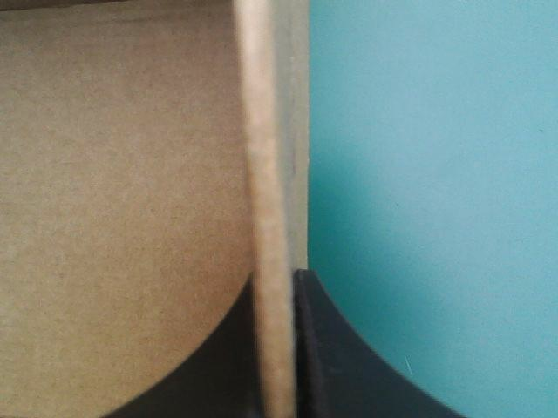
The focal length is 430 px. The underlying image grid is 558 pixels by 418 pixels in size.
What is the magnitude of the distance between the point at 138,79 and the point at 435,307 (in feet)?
0.668

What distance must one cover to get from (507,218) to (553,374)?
86 millimetres

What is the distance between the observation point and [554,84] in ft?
0.840

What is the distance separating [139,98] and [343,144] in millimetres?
157

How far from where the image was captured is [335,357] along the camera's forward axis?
0.078m

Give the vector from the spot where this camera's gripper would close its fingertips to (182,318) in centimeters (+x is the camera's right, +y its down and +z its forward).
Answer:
(-3.8, 1.7, 4.2)

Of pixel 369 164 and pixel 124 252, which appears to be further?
pixel 369 164

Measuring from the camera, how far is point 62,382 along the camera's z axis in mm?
170

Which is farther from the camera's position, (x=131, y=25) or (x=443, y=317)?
(x=443, y=317)

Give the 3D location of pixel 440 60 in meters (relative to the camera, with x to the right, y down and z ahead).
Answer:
(0.103, -0.082, 0.276)

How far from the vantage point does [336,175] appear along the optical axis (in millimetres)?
281

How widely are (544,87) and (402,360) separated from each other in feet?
0.595

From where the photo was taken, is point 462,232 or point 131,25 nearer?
point 131,25

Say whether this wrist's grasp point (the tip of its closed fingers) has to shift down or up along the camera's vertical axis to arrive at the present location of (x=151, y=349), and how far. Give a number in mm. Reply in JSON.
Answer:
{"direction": "down", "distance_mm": 30}

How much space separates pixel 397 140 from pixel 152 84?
0.170 meters

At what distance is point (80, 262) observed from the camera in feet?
0.534

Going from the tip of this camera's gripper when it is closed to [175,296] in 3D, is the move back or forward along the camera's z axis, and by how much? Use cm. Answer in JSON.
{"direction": "forward", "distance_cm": 4.1}

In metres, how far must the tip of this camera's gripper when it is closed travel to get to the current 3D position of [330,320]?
0.032

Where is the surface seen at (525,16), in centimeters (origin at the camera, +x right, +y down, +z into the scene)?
(15.2, -10.6, 26.7)

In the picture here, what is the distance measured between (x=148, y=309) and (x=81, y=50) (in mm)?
98

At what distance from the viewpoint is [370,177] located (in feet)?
0.903

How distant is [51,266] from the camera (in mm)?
164

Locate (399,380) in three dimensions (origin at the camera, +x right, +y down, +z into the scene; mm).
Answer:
(20, 31, 70)

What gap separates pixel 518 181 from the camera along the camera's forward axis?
0.829ft

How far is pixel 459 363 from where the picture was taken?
9.63 inches
